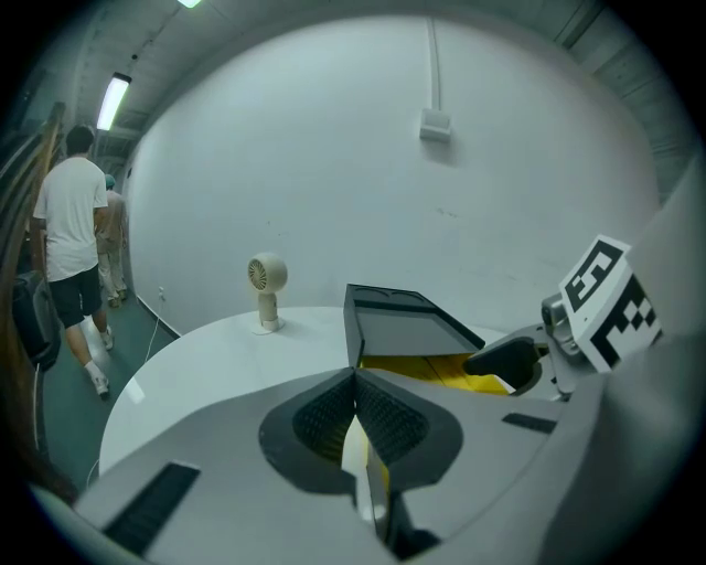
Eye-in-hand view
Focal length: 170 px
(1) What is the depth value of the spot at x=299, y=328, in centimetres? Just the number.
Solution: 33.8
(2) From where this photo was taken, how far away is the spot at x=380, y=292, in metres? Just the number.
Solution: 0.403
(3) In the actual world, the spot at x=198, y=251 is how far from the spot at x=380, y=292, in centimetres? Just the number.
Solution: 96.1
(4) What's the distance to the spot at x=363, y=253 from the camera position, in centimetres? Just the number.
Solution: 50.3
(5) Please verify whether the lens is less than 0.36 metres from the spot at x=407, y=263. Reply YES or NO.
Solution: NO
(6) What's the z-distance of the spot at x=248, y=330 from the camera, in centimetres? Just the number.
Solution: 29.6
